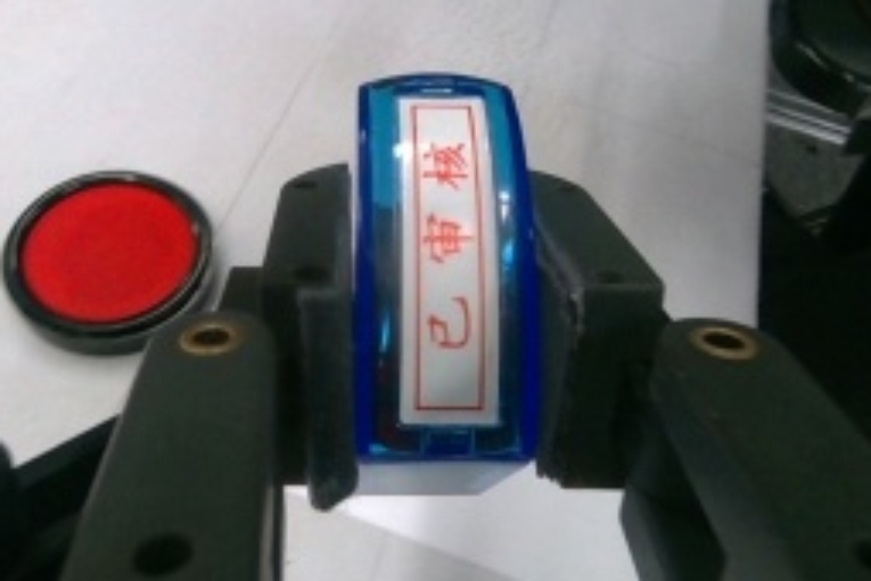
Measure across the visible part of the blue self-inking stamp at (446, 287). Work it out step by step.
True size ≈ 6.0 cm
Edges: (443, 76), (449, 489)
Size in the image = √((449 − 443)² + (489 − 76)²) = 413 px
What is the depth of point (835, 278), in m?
0.322
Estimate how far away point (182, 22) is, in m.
0.326
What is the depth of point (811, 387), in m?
0.072
